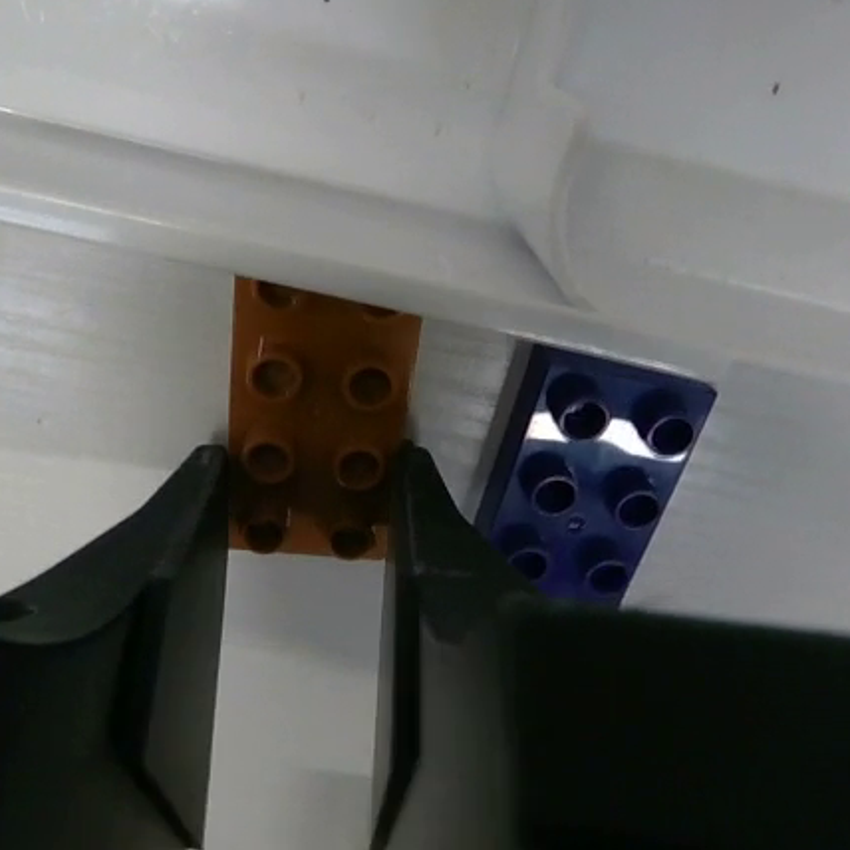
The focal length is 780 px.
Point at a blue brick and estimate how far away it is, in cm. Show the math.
Position in the image: (598, 435)
Edge pixels: (499, 452), (667, 500)
Span in pixels = √((667 − 499)² + (500 − 452)²) = 175 px
True span ≈ 3.2 cm
Distance = focal length × true span / span in pixels = 780 × 3.2 / 175 = 14.3 cm
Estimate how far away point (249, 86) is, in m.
0.12
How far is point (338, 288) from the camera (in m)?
0.09
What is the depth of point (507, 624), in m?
0.04
